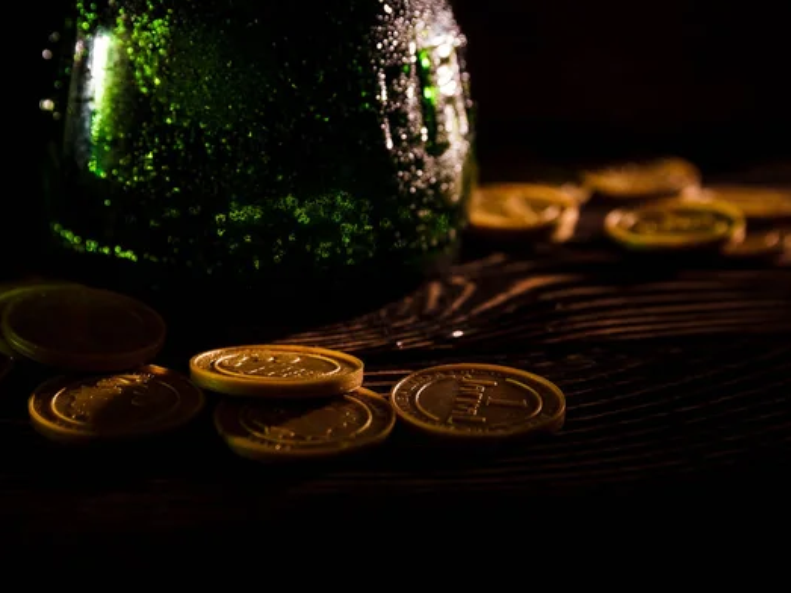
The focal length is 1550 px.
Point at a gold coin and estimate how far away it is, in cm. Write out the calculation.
Position in the image: (304, 425)
Edges: (218, 431), (395, 419)
Apparent size = sqrt((395 - 218)^2 + (431 - 419)^2) = 177 px
Real size ≈ 3.8 cm
Distance from the camera = focal length * real size / apparent size = 1550 * 3.8 / 177 = 33.3 cm
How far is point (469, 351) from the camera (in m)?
0.39
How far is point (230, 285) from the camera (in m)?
0.38
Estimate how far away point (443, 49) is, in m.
0.40
